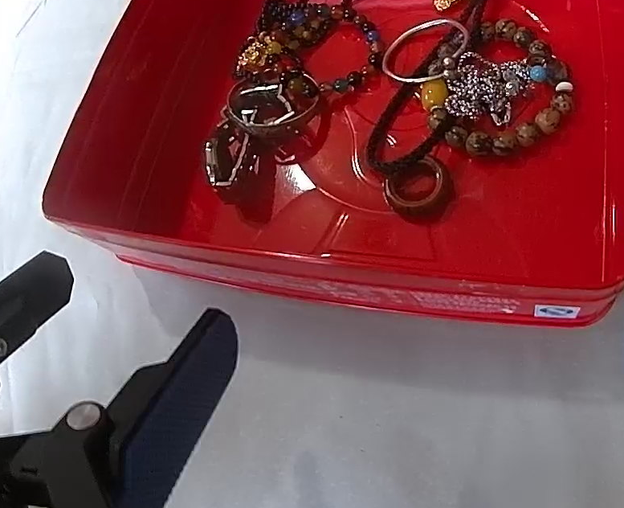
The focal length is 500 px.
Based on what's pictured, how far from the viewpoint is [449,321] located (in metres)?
0.192

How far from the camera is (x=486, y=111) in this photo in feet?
0.675

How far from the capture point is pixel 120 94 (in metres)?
0.248

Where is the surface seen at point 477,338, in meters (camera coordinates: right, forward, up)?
(0.064, 0.186, -0.035)

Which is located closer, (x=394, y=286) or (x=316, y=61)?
(x=394, y=286)

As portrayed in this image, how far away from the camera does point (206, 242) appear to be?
0.254m

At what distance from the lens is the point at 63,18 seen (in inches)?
16.19

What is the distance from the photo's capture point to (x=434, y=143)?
0.664ft

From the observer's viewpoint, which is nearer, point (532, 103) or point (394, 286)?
point (394, 286)

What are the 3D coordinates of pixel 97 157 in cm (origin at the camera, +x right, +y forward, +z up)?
(-11.7, 24.3, 4.6)

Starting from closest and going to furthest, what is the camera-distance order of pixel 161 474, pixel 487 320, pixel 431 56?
pixel 161 474, pixel 487 320, pixel 431 56

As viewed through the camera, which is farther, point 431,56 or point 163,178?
point 163,178

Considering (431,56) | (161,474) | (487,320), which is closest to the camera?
(161,474)

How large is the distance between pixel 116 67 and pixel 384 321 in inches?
7.54

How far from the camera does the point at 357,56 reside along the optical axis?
0.250m

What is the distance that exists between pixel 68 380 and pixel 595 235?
11.53 inches

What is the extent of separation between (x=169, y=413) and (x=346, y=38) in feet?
0.757

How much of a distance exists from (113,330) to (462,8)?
0.862ft

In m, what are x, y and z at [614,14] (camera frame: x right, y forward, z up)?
(0.122, 0.158, 0.099)

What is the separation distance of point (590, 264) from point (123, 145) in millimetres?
241

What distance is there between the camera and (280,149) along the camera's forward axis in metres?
0.251

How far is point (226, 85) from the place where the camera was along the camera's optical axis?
0.924 feet
